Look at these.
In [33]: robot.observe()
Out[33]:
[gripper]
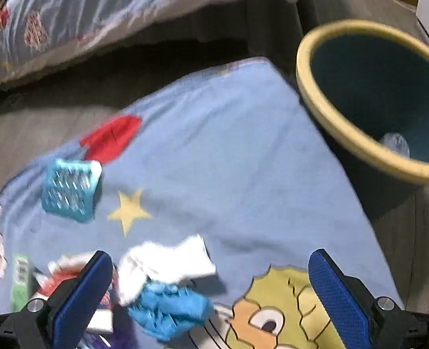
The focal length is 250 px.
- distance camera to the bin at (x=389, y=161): 172 millimetres.
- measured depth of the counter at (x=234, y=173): 233 millimetres.
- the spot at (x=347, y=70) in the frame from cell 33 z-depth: 328 millimetres.
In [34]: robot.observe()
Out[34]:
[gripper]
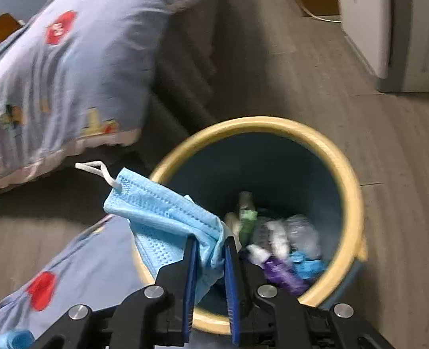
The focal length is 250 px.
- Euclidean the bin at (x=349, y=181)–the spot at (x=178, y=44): 454 millimetres.
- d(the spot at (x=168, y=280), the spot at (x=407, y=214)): 544 millimetres.
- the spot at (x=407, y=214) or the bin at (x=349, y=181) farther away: The spot at (x=407, y=214).
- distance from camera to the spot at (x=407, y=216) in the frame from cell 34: 401 millimetres.
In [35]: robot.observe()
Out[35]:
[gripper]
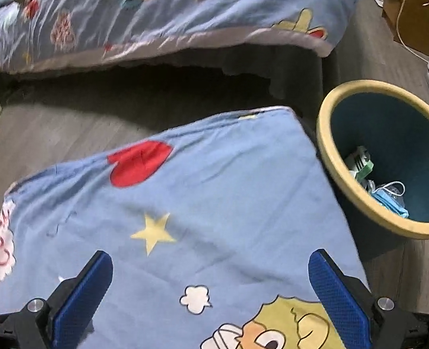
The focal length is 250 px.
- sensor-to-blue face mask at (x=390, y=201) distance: 363 millimetres.
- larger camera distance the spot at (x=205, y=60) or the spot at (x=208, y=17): The spot at (x=205, y=60).
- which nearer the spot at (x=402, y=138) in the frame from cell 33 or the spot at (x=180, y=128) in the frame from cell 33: The spot at (x=180, y=128) in the frame from cell 33.
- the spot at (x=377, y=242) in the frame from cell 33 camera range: 171 millimetres.
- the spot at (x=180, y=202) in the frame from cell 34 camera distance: 124 millimetres.
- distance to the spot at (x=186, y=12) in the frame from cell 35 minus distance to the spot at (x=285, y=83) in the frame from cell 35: -66 millimetres.
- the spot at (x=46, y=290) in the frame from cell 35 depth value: 236 millimetres.
